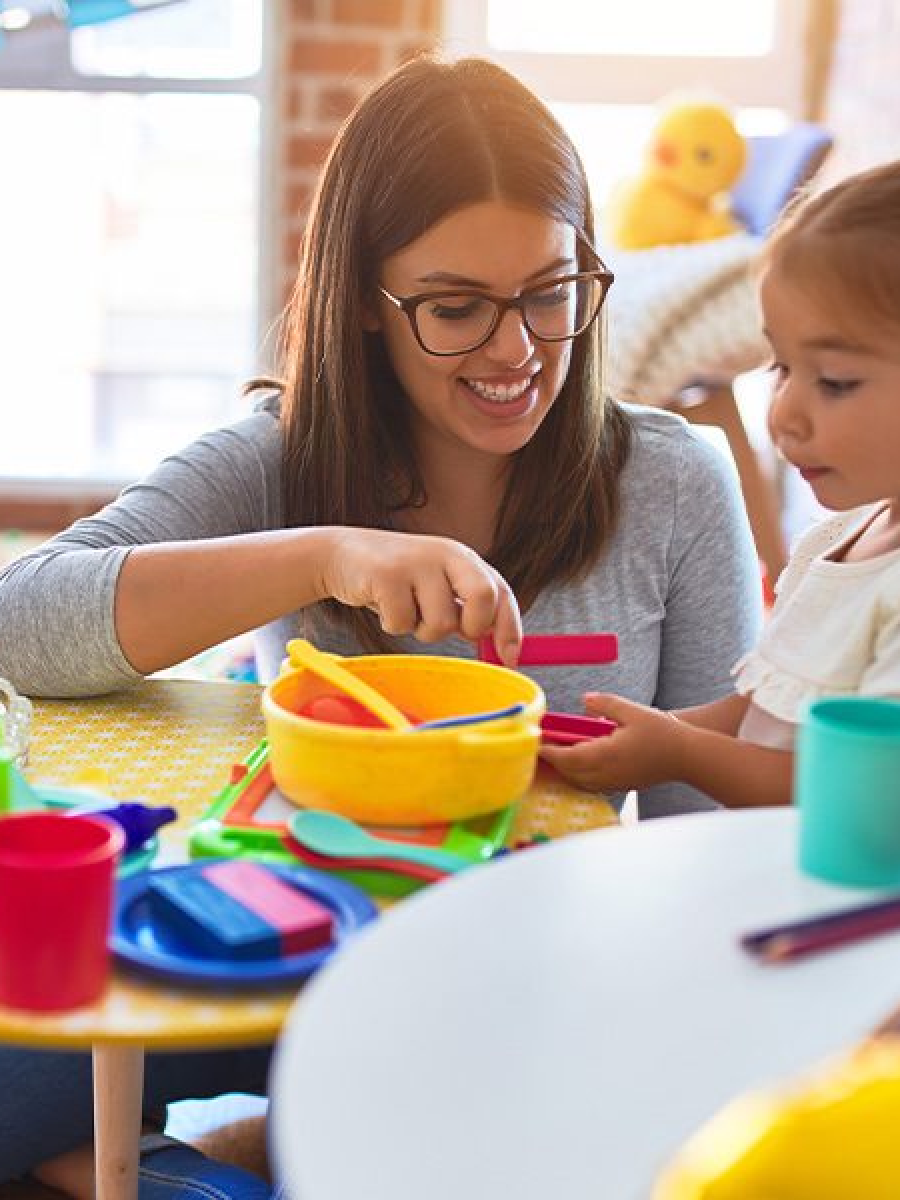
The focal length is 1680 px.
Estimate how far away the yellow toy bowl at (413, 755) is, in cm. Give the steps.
Endpoints: (263, 716), (541, 746)
Physical size ≈ 13.6 cm
Apparent size = √((541 − 263)² + (746 − 716)²) = 280 px
Distance = focal length × physical size / apparent size = 1680 × 13.6 / 280 = 81.6 cm
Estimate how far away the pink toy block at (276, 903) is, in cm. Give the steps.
Endpoints: (232, 860), (323, 948)
Physical size ≈ 5.2 cm
Apparent size = √((323 − 232)² + (948 − 860)²) = 127 px
Distance = focal length × physical size / apparent size = 1680 × 5.2 / 127 = 68.8 cm
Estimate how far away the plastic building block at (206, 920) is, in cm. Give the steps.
Endpoints: (159, 873), (275, 958)
Physical size ≈ 5.8 cm
Apparent size = √((275 − 159)² + (958 − 873)²) = 144 px
Distance = focal length × physical size / apparent size = 1680 × 5.8 / 144 = 67.7 cm
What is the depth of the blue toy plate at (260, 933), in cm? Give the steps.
Endpoints: (114, 908), (376, 918)
Physical size ≈ 10.6 cm
Apparent size = √((376 − 114)² + (918 − 908)²) = 262 px
Distance = focal length × physical size / apparent size = 1680 × 10.6 / 262 = 68.0 cm
